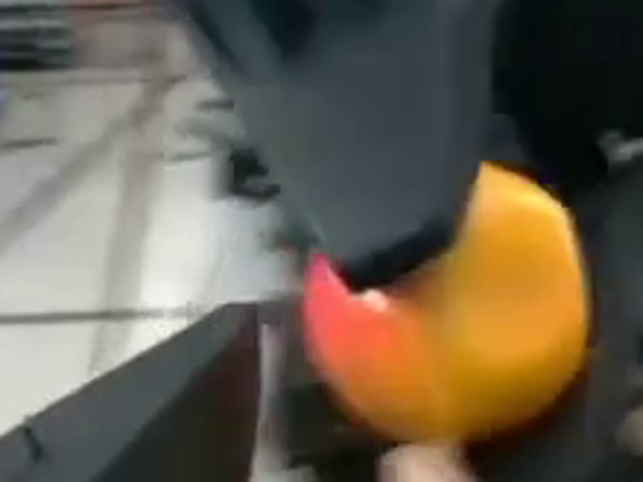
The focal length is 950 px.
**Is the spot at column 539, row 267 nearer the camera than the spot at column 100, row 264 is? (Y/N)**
Y

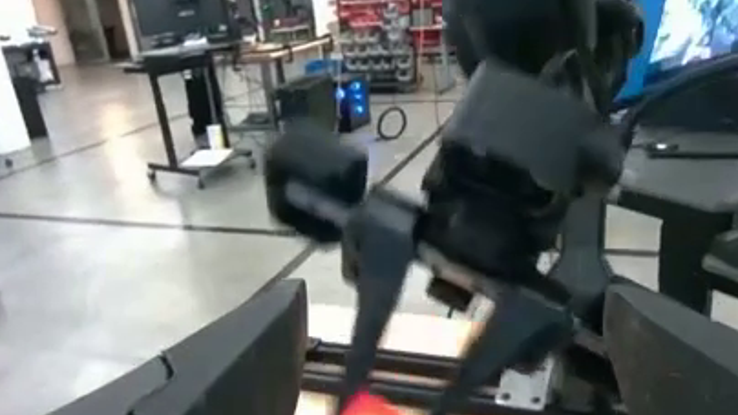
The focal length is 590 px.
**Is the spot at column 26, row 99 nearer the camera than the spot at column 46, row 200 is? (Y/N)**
N

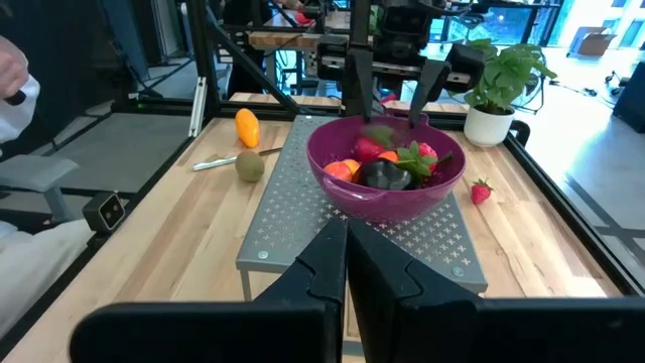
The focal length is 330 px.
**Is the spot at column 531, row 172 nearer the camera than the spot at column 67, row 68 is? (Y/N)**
Y

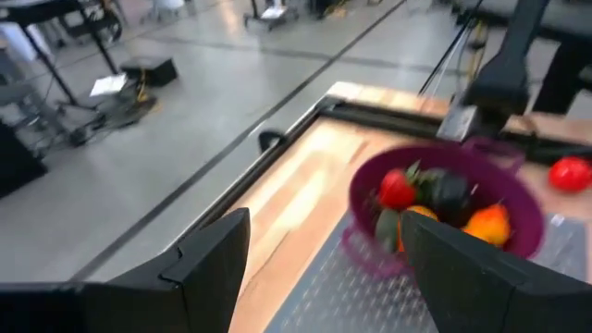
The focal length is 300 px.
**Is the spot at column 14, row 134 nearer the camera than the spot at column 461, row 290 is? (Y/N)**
N

